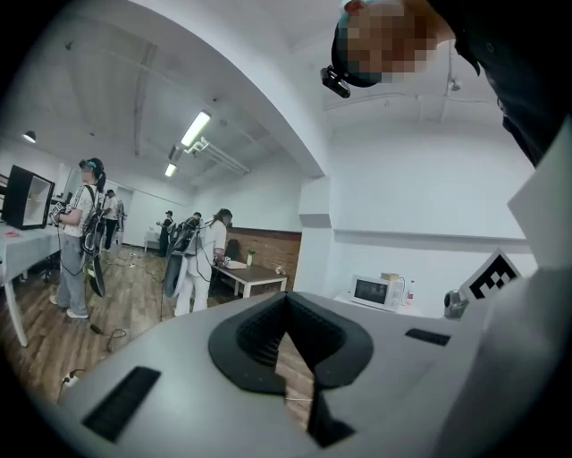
Let me know the depth of the spot at (163, 232). Tell me briefly. Maybe 3.7 m.
Which of the two, the spot at (393, 252) or the spot at (175, 198), is further from the camera? Answer in a sentence. That's the spot at (175, 198).
The spot at (283, 188) vs the spot at (273, 276): how much deeper into the scene is the first? Answer in a sentence. The gap is 0.5 m.
Can you tell if the spot at (271, 290) is closer to the camera than the spot at (359, 259)? Return a boolean. false
How far is the spot at (283, 188) from the spot at (163, 232)? Answer in a sentence. It comes to 4.5 m.
